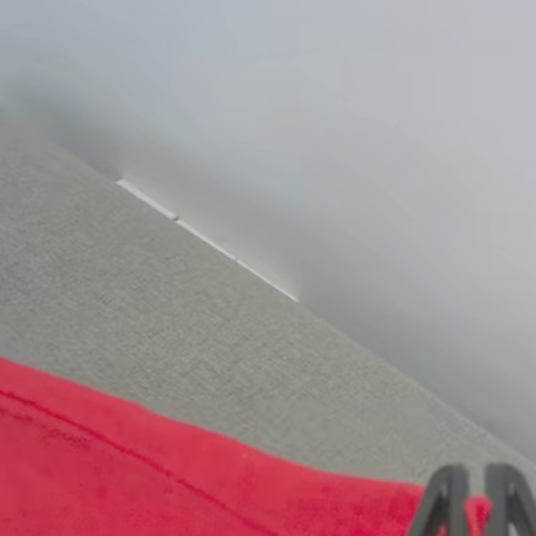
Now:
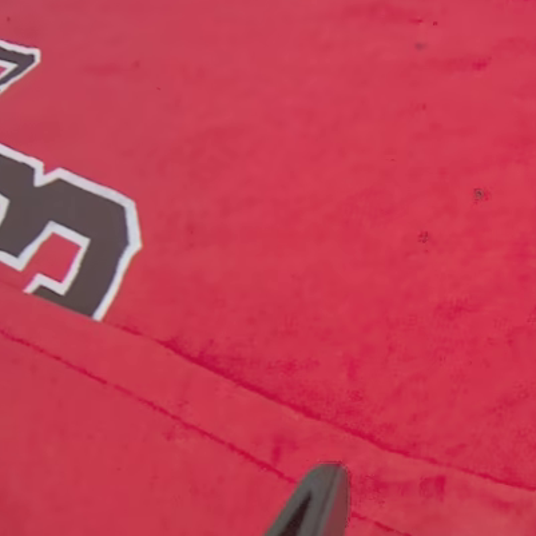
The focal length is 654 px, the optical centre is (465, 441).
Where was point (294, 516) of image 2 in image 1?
on the gripper
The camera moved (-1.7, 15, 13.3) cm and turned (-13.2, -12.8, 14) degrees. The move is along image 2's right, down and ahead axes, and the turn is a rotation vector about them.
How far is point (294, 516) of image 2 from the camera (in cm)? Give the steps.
Same point in image 1: it moves with the camera, so can't triangulate
Estimated depth: about 9.5 cm
